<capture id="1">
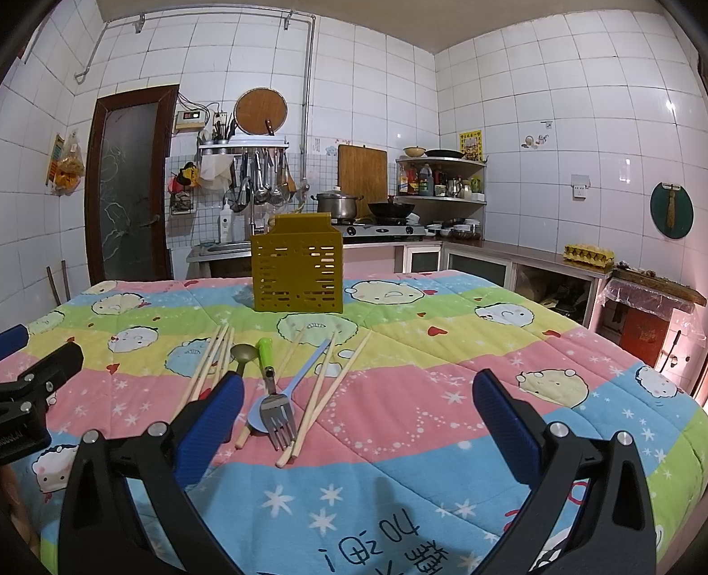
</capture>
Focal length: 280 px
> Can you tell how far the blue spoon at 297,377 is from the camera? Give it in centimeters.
26.1 cm
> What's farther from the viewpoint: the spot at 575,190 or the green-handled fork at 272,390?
the spot at 575,190
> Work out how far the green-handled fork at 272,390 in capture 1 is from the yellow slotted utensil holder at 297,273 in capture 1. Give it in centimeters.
23.7 cm
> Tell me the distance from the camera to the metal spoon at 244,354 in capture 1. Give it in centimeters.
30.3 cm
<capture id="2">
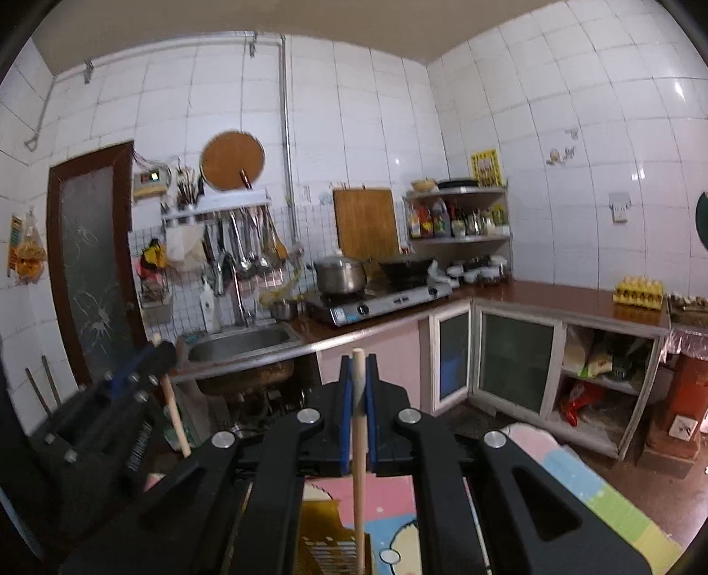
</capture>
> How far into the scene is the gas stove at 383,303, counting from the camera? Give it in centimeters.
125.6 cm
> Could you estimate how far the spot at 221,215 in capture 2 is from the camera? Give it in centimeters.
127.3 cm
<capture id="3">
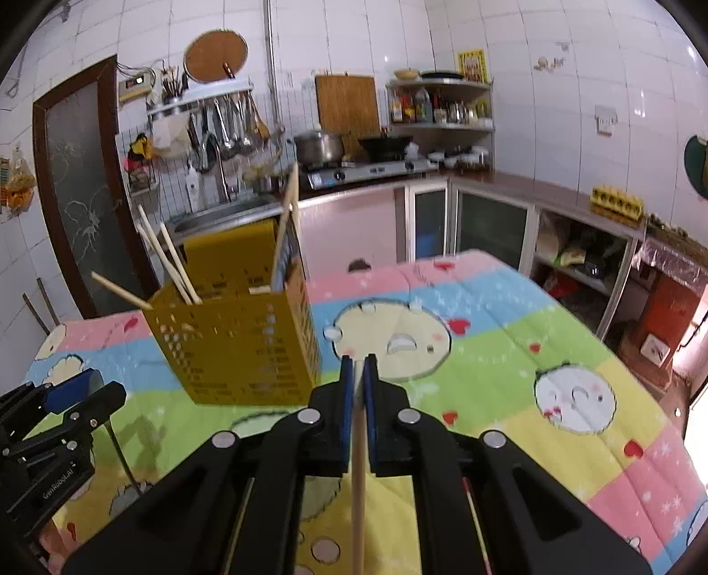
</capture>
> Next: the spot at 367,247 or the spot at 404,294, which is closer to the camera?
the spot at 404,294
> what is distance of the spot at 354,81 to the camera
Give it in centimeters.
145.1 cm
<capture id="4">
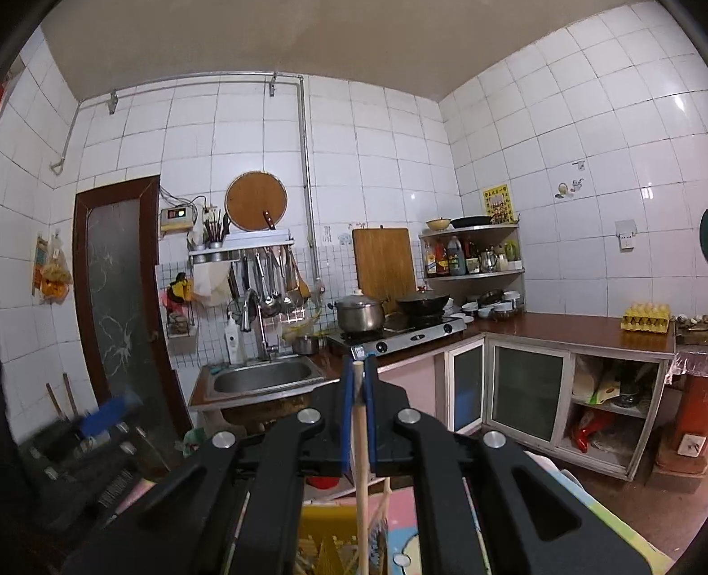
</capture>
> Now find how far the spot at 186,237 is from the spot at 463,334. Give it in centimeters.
166.8 cm
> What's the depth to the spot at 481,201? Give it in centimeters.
200.6 cm
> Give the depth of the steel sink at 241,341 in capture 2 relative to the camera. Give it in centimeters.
112.9 cm
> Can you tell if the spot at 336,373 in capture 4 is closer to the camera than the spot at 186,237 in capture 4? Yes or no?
yes
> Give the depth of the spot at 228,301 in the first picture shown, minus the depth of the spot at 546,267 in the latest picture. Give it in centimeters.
-107.9 cm
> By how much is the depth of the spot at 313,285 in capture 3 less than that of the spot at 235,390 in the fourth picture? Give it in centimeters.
57.9 cm
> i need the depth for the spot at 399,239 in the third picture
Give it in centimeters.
147.0 cm
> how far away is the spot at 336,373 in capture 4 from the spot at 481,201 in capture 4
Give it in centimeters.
176.5 cm
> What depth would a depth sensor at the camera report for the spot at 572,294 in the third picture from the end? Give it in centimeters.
118.6 cm
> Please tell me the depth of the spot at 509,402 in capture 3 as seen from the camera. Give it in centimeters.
21.7 cm
